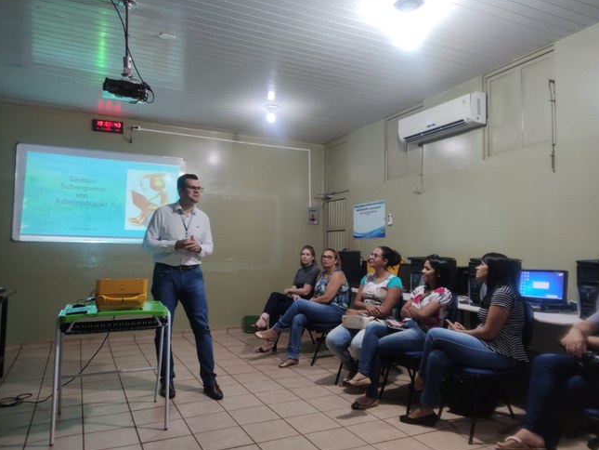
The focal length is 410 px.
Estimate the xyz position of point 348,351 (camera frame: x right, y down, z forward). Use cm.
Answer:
(39, 99, 321)

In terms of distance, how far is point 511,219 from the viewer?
3.39 meters

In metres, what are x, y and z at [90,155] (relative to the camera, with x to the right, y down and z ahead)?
(-2.49, -0.82, 4.86)

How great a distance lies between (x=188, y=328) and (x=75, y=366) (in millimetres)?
1654

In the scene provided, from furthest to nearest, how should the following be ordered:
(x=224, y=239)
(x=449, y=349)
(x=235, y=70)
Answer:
1. (x=224, y=239)
2. (x=235, y=70)
3. (x=449, y=349)

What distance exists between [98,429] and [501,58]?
157 inches

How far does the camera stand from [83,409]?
2713 mm

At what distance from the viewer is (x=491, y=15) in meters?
2.79

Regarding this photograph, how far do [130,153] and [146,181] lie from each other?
0.38m

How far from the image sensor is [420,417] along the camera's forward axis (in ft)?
8.15

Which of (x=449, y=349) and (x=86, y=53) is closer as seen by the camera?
(x=449, y=349)

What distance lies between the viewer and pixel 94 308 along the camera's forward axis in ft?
7.87

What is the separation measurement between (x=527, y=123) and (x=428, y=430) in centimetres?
246

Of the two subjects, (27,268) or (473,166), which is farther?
(27,268)

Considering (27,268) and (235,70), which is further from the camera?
(27,268)

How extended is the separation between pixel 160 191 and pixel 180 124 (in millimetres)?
903

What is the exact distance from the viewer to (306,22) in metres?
2.92

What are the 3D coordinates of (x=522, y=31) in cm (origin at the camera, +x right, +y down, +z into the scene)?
(162, -141, 299)

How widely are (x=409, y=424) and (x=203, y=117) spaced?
4.02 meters

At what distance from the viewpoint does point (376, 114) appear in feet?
16.0

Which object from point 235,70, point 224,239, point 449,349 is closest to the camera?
point 449,349

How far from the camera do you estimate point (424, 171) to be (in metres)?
4.31

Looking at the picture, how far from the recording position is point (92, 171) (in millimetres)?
4850
